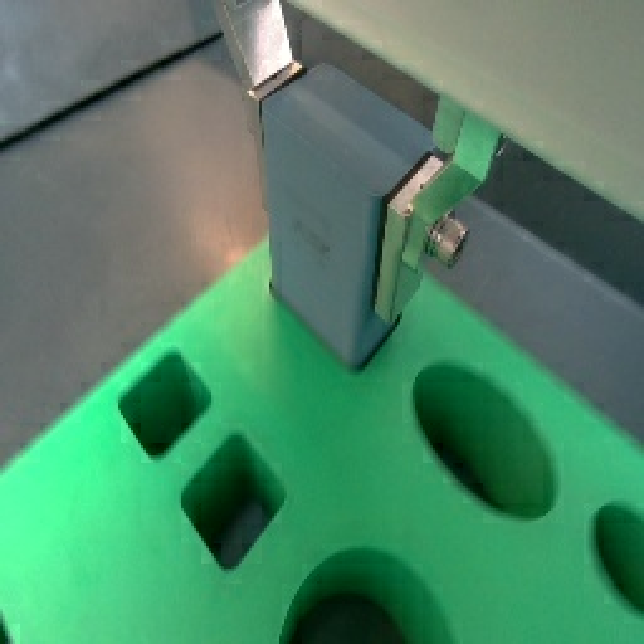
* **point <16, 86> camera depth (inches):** 12
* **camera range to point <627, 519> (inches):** 5
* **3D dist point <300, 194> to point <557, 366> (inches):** 7
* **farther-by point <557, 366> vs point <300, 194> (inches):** 4
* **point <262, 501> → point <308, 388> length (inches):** 2
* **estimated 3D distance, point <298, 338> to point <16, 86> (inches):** 12
